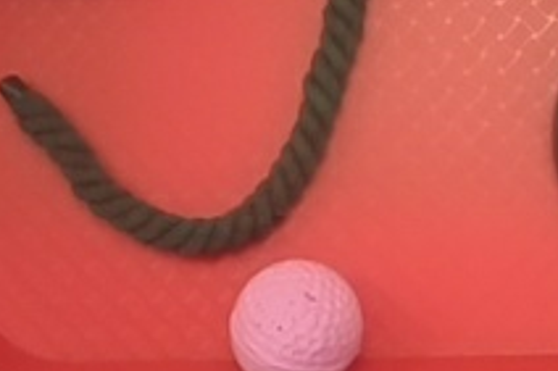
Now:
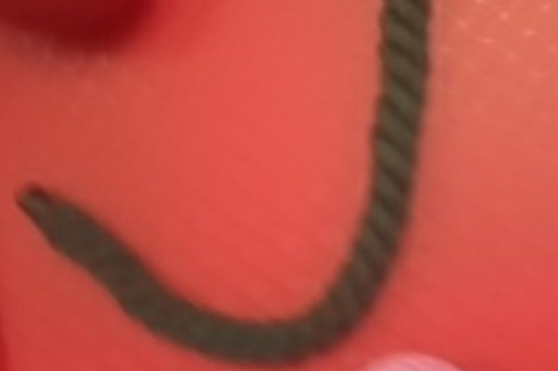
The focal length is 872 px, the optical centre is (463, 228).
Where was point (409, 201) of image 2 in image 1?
[327, 140]
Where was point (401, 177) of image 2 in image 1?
[324, 120]
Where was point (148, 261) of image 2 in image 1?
[101, 156]
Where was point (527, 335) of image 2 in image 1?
[407, 265]
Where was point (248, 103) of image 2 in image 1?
[208, 39]
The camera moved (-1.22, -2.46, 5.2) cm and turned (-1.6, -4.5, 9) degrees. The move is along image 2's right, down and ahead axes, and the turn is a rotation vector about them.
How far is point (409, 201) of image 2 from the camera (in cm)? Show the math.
Match in image 1: (327, 140)
Lens distortion: small
Corrected for the turn = (327, 140) rotated by (1.6, 4.5, -9) degrees = (382, 133)
Parallax in y = 133 − 201 = -68 px
Pixels from centre = 133 − 228 = -95 px
Depth = (focal length × move down − pixels from centre × move ahead) ÷ parallax = (872 × (-2.46) − (-95) × 5.2) ÷ (-68) = (-2145.12 − (-494)) ÷ (-68) = -1651.12 ÷ (-68) = 24.3 cm
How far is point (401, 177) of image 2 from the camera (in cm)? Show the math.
Match in image 1: (324, 120)
Lens distortion: small
Corrected for the turn = (324, 120) rotated by (1.6, 4.5, -9) degrees = (376, 114)
Parallax in y = 114 − 177 = -63 px
Pixels from centre = 114 − 228 = -114 px
Depth = (focal length × move down − pixels from centre × move ahead) ÷ parallax = (872 × (-2.46) − (-114) × 5.2) ÷ (-63) = (-2145.12 − (-592.8)) ÷ (-63) = -1552.32 ÷ (-63) = 24.6 cm
